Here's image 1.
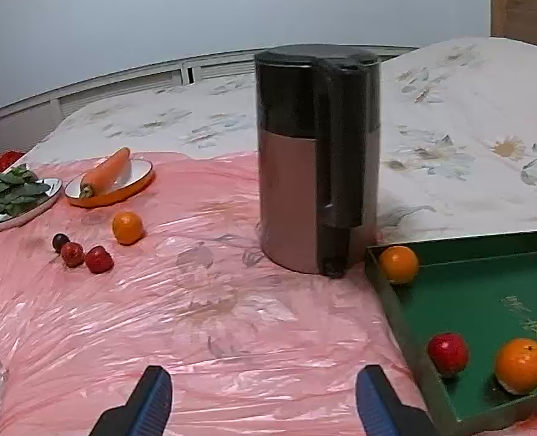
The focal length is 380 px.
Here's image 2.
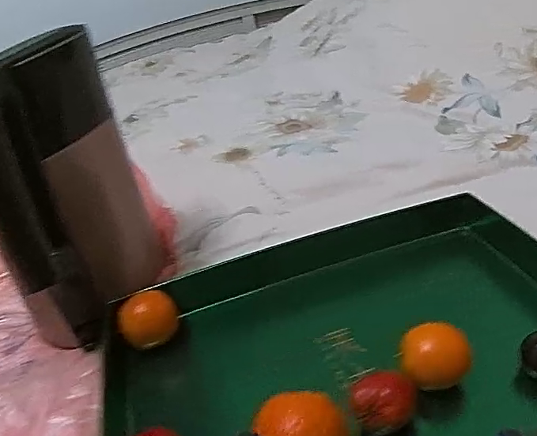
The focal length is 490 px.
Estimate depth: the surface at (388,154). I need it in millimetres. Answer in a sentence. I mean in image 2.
The estimated depth of the surface at (388,154) from the camera is 517 mm.

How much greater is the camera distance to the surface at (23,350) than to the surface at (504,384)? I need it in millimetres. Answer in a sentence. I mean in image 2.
The range offset of the surface at (23,350) beyond the surface at (504,384) is 149 mm.

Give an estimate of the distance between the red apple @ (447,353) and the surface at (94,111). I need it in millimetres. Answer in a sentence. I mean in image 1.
Going straight from the red apple @ (447,353) to the surface at (94,111) covers 1412 mm.

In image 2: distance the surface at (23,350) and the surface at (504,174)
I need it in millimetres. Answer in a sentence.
Taking depth into account, the surface at (23,350) and the surface at (504,174) are 475 mm apart.

